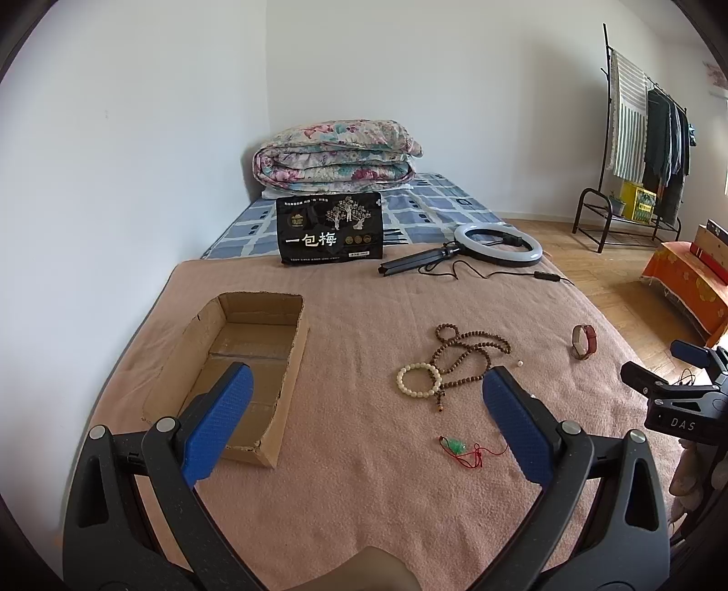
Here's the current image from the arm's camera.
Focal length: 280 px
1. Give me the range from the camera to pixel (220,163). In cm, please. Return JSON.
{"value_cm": 85.2}
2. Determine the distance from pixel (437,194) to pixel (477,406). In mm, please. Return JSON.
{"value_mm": 1054}
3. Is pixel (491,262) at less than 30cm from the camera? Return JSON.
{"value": false}
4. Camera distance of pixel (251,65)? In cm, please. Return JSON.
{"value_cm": 99.8}
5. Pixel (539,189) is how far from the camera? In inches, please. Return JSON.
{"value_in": 66.5}
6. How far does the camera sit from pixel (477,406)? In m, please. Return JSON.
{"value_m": 0.314}
